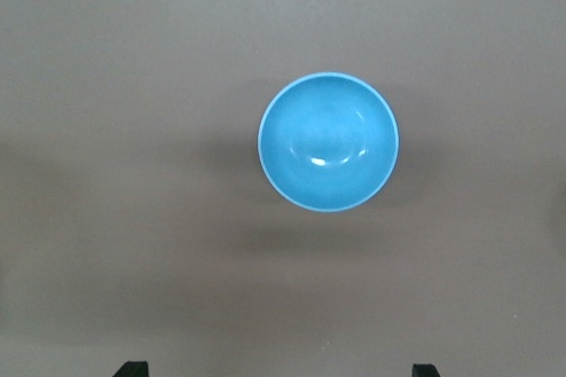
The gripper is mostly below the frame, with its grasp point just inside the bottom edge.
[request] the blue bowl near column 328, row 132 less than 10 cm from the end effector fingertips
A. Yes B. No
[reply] B
